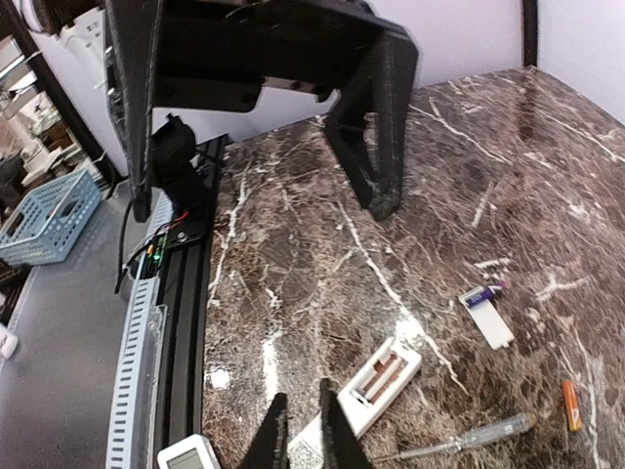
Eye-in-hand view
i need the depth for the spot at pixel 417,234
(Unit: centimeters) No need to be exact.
approximately 36 centimeters

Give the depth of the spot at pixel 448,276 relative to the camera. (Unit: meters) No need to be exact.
approximately 0.31 meters

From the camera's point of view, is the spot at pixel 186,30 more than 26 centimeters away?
no

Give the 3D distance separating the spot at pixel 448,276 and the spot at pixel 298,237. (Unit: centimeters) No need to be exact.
approximately 18 centimeters

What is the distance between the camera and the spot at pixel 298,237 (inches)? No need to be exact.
approximately 16 inches

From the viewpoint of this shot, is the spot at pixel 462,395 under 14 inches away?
yes

